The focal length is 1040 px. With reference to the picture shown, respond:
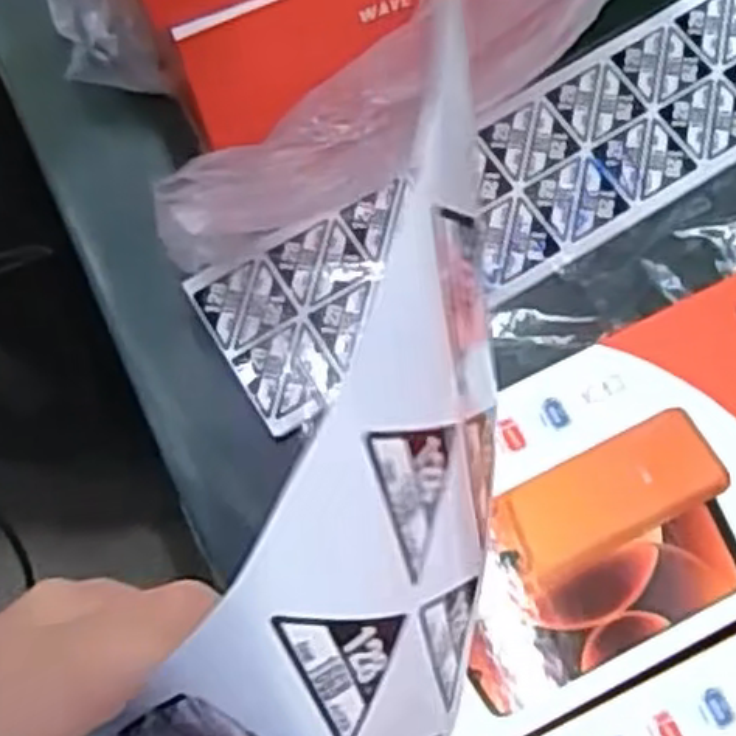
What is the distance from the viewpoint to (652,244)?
0.46 metres

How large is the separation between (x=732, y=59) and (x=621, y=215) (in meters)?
0.10

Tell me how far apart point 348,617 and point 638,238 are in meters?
0.32

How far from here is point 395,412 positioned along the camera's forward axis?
174 mm

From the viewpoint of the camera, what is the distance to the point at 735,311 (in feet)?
1.08

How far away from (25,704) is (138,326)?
0.28 meters

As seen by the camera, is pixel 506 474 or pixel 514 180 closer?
pixel 506 474

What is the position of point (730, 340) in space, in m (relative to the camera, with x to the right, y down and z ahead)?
(0.114, -0.009, 0.327)

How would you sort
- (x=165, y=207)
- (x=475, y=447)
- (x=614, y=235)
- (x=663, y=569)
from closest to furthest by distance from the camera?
(x=475, y=447) < (x=663, y=569) < (x=165, y=207) < (x=614, y=235)

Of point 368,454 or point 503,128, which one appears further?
point 503,128

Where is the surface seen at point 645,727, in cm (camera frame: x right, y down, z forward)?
(7.6, 9.9, 29.0)

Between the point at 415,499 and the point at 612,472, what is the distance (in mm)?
138

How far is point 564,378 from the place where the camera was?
323 millimetres

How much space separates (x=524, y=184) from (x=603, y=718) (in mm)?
257

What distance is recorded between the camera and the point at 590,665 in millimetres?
295

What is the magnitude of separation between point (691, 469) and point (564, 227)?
7.09 inches

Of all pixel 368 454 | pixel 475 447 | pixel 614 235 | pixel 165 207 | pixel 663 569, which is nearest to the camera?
pixel 368 454

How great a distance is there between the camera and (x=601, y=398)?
1.051 feet

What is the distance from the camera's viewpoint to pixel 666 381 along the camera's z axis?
32.0 centimetres

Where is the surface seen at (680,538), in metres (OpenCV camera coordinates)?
(0.092, 0.050, 0.306)

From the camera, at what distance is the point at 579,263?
0.46 meters

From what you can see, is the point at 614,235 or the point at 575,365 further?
the point at 614,235

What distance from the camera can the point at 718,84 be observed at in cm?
48.4
